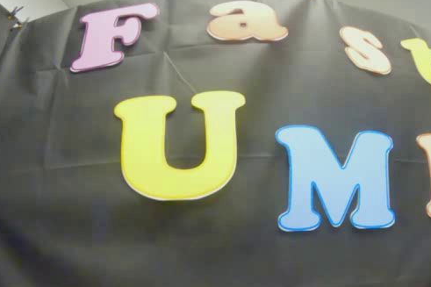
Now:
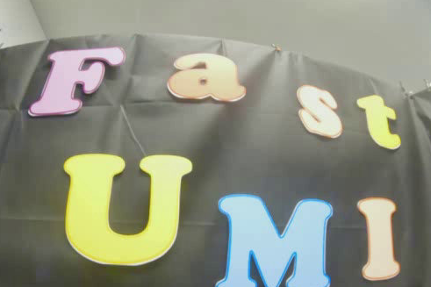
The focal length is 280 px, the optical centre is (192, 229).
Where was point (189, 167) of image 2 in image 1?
[242, 100]
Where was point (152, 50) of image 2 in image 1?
[184, 3]
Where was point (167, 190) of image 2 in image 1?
[222, 123]
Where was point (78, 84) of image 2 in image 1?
[116, 39]
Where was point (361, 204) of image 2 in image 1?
[420, 138]
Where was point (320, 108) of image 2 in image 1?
[366, 47]
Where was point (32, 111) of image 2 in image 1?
[74, 67]
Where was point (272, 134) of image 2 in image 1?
[322, 70]
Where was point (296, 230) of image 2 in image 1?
[357, 161]
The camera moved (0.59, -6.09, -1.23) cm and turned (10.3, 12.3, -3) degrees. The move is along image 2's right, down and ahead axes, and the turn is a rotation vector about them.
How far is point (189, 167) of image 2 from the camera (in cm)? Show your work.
Same point in image 1: (242, 100)
Lens distortion: too large to triangulate
Depth by eye ≈ 75.4 cm
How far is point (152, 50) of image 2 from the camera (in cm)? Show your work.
Same point in image 1: (184, 3)
Lens distortion: too large to triangulate
Depth by eye ≈ 79.6 cm
